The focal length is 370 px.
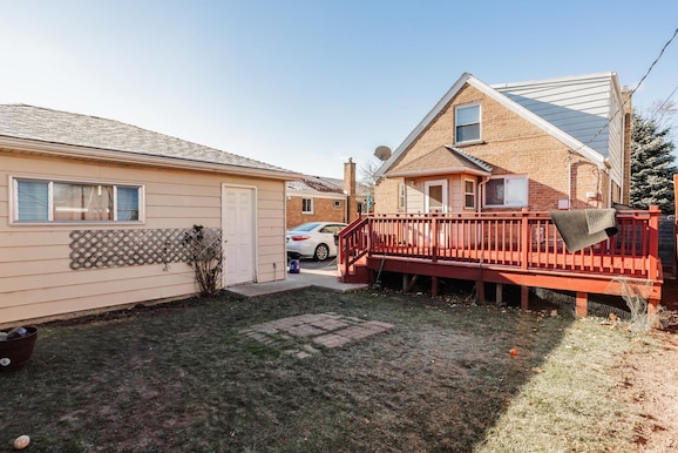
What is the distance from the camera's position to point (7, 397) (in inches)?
133

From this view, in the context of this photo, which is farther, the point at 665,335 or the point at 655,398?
the point at 665,335

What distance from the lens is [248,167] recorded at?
8.39 meters

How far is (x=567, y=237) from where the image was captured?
6077 mm

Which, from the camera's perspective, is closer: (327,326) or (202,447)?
(202,447)

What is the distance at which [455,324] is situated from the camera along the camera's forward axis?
19.3 feet

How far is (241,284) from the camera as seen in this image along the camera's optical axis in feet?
28.8

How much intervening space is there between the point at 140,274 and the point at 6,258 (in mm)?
1927

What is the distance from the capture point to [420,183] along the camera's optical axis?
11944 mm

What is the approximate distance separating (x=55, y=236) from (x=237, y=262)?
3.48 meters

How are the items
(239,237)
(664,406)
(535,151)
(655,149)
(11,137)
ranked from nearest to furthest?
(664,406)
(11,137)
(239,237)
(535,151)
(655,149)

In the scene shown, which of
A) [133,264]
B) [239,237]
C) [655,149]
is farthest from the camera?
[655,149]

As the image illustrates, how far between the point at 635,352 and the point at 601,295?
7.94ft

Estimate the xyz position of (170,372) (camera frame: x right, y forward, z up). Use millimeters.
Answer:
(-1787, 3992, -1558)

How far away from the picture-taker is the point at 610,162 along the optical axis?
1078 cm

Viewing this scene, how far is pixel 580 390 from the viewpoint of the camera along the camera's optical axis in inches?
138

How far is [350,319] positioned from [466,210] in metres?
6.75

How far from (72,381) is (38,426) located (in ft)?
3.08

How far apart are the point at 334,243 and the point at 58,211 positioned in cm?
988

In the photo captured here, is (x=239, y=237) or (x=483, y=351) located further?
(x=239, y=237)

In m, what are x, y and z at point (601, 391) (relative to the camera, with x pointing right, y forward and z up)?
(2.53, 3.49, -1.59)

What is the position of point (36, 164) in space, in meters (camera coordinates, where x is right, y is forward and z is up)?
(-4.66, 5.93, 0.95)

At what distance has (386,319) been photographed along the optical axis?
6.17 meters
